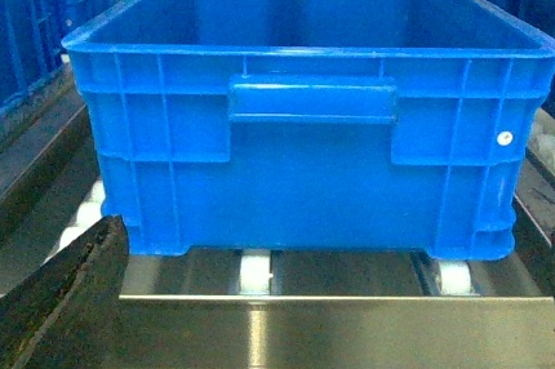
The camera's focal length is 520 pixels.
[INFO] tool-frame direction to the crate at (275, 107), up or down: Down.
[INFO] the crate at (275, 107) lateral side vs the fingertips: Left.
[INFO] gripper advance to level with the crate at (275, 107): 8.0 in.
